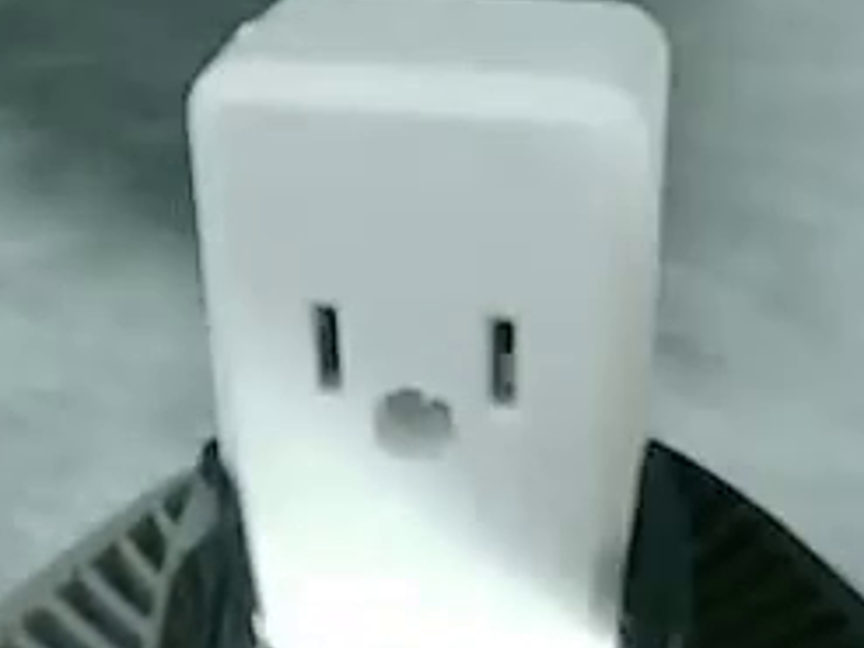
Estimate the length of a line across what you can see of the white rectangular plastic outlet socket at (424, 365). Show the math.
Physical span: about 2.8 cm
Opposite edges: (216, 355), (649, 377)
Span in pixels = sqrt((649 - 216)^2 + (377 - 355)^2) = 434 px
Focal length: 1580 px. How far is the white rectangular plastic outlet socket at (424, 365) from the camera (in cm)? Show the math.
Depth = focal length * physical span / span in pixels = 1580 * 2.8 / 434 = 10.2 cm
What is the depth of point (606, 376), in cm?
10.1
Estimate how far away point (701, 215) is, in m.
0.130
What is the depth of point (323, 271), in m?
0.100
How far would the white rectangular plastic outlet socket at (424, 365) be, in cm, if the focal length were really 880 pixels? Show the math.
Depth = focal length * physical span / span in pixels = 880 * 2.8 / 434 = 5.7 cm
